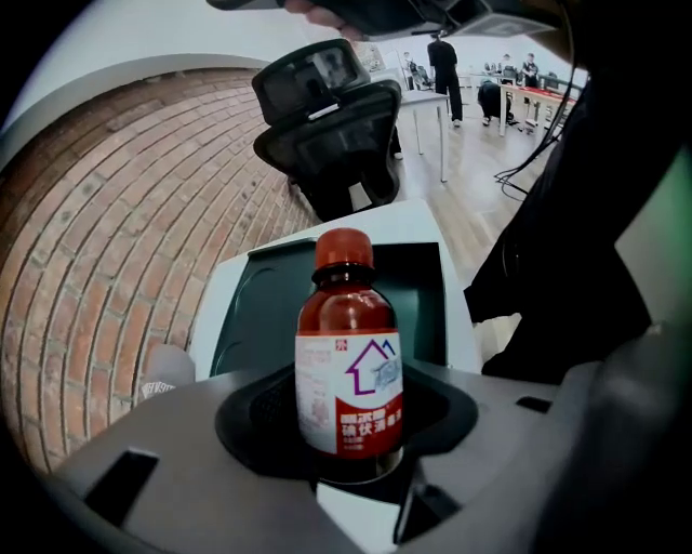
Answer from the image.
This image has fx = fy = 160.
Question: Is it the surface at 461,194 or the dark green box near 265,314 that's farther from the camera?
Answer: The surface at 461,194

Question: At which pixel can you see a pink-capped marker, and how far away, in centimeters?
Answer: Not in the image

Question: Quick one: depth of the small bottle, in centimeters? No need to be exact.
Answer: Approx. 7 centimetres

